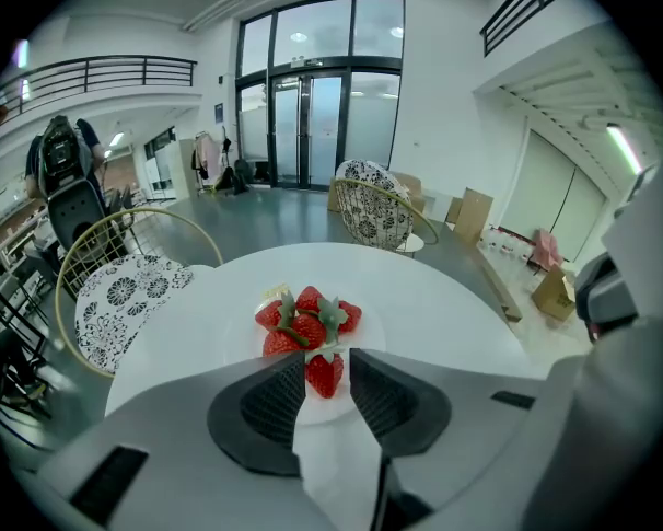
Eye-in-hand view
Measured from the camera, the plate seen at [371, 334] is 15 centimetres away.
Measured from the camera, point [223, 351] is 13 centimetres away.
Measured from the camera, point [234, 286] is 20 centimetres away.
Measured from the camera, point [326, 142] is 282 centimetres away.
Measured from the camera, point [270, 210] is 258 centimetres away.
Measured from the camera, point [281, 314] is 13 centimetres away.
